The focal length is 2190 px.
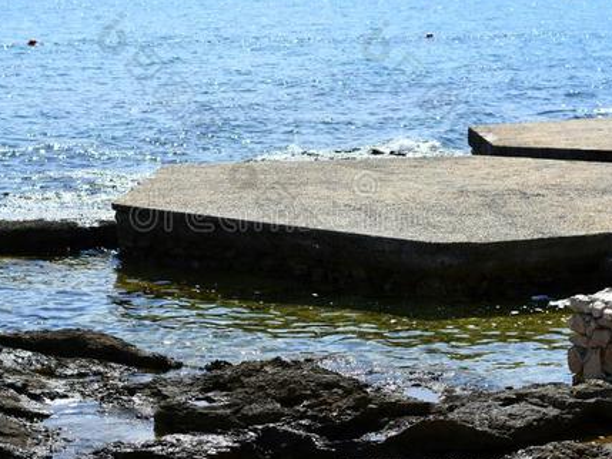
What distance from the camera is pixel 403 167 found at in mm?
24387

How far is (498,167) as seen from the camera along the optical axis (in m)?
24.1

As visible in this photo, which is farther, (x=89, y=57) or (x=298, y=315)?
(x=89, y=57)

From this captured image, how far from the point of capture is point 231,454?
12.5 meters

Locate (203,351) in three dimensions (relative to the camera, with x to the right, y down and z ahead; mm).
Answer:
(-780, 926, 16606)

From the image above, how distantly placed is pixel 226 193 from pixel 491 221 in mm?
3345

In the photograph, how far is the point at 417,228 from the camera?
63.2ft

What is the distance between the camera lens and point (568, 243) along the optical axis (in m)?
18.7

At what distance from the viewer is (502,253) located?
18.5m

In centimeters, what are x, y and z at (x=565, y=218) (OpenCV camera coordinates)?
(234, -10, 1976)

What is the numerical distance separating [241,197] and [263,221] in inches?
70.3

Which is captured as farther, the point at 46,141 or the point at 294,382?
the point at 46,141

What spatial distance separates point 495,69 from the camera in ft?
220

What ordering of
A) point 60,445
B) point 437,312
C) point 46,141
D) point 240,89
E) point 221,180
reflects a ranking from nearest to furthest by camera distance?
point 60,445, point 437,312, point 221,180, point 46,141, point 240,89

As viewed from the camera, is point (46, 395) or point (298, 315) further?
point (298, 315)

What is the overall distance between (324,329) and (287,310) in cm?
101

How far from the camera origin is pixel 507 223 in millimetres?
19545

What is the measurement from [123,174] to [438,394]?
1855cm

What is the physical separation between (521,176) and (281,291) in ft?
15.4

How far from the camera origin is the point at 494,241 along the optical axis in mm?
18477

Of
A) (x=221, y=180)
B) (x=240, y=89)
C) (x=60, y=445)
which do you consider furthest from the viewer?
(x=240, y=89)

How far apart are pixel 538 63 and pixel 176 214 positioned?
51769 mm

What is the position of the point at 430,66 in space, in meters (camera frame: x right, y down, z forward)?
(3.97, -5.23, 69.94)
